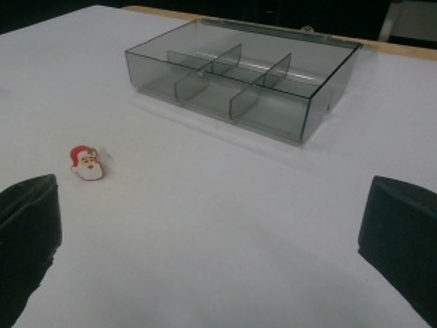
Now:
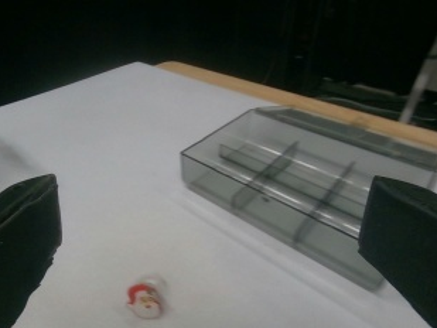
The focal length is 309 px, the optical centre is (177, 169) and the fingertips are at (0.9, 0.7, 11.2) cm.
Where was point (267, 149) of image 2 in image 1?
[215, 56]
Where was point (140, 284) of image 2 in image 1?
[81, 146]
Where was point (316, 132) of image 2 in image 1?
[257, 32]
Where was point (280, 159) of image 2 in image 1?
[225, 56]
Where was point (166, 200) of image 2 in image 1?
[116, 101]
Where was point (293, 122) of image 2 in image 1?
[237, 27]
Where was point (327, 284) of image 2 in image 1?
[258, 146]
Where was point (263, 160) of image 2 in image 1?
[208, 58]
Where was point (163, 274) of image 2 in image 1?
[109, 150]
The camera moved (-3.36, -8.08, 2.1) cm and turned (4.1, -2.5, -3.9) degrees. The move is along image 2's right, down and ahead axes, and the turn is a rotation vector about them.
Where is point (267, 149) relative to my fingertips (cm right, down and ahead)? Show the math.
Match in image 1: (215, 56)
Lens distortion: small
Corrected for the turn = (215, 56) rotated by (-4.1, 2.5, 3.9) degrees = (234, 83)
Parallax in y = 83 - 149 = -66 px
Pixels from centre = 83 - 169 = -86 px
Depth = (focal length * move down - pixels from centre * move ahead) / parallax = (309 * (-8.08) - (-86) * 2.1) / (-66) = (-2496.72 - (-180.6)) / (-66) = -2316.12 / (-66) = 35.1 cm
Right of the camera = (x - centre x) * depth / focal length = (267 - 177) * 35.1 / 309 = 10.2 cm
Down from the camera = (y - centre y) * depth / focal length = (149 - 169) * 35.1 / 309 = -2.3 cm
From the fingertips = (right, down, depth) - fingertips = (10.2, -2.3, 35.1) - (0.9, 0.7, 11.2) = (9.3, -3.0, 23.9) cm
Would closing now pinch that exact spot? no
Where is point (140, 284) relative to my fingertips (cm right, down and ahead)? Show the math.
Match in image 1: (81, 146)
Lens distortion: small
Corrected for the turn = (81, 146) rotated by (-4.1, 2.5, 3.9) degrees = (97, 162)
Parallax in y = 162 - 284 = -122 px
Pixels from centre = 162 - 169 = -7 px
Depth = (focal length * move down - pixels from centre * move ahead) / parallax = (309 * (-8.08) - (-7) * 2.1) / (-122) = (-2496.72 - (-14.7)) / (-122) = -2482.02 / (-122) = 20.3 cm
Right of the camera = (x - centre x) * depth / focal length = (140 - 177) * 20.3 / 309 = -2.4 cm
Down from the camera = (y - centre y) * depth / focal length = (284 - 169) * 20.3 / 309 = 7.6 cm
From the fingertips = (right, down, depth) - fingertips = (-2.4, 7.6, 20.3) - (0.9, 0.7, 11.2) = (-3.3, 6.9, 9.1) cm
Would closing now pinch that exact spot? no
